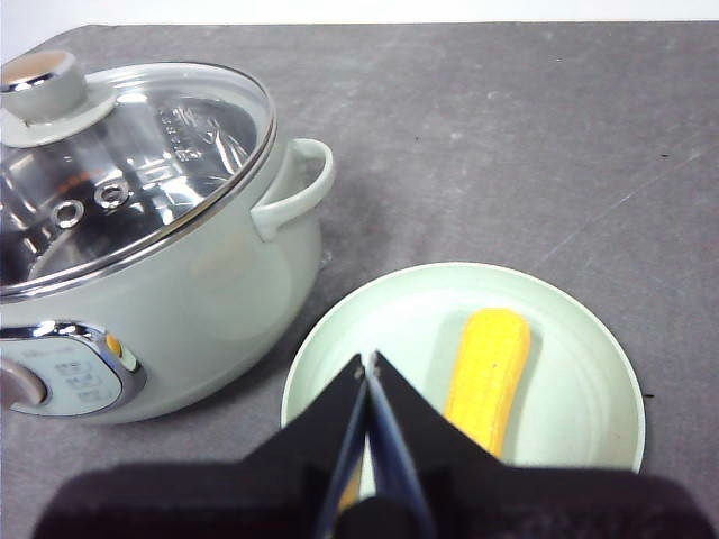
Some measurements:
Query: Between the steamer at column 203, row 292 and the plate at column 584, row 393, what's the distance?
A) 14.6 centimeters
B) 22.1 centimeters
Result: B) 22.1 centimeters
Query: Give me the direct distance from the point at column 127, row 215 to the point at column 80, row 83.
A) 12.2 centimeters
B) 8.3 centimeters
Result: A) 12.2 centimeters
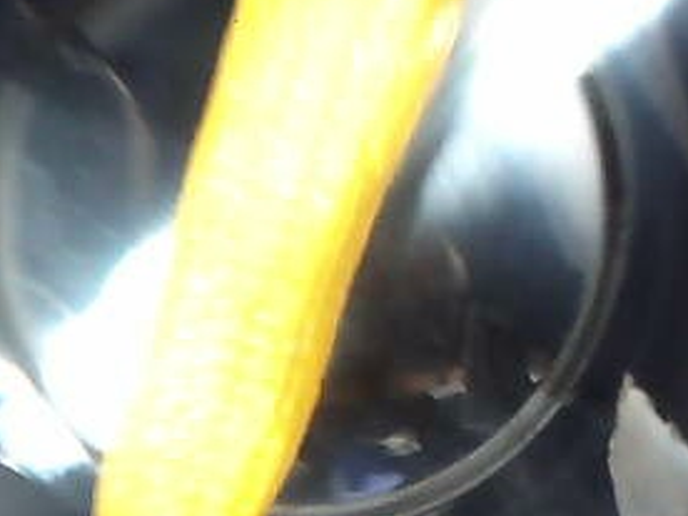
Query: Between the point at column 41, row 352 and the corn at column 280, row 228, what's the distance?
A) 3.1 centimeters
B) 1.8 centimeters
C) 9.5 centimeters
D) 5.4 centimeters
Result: C) 9.5 centimeters
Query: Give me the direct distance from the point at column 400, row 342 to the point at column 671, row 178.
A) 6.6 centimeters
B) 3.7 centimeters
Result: A) 6.6 centimeters
